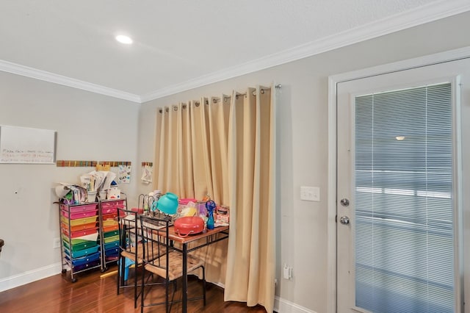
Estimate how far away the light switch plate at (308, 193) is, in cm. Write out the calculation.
Endpoints: (299, 193), (320, 193)
Actual size ≈ 17.6 cm
Size in pixels = 320 - 299 = 21 px
Focal length ≈ 240 px
Distance = focal length · actual size / size in pixels = 240 · 17.6 / 21 = 201.1 cm
